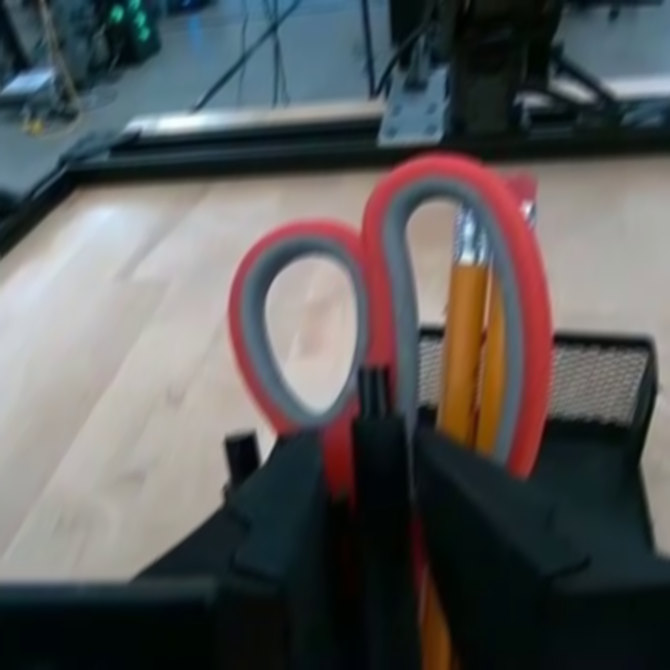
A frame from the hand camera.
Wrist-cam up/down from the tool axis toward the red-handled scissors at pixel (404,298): up
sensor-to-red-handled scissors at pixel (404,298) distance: 10 centimeters
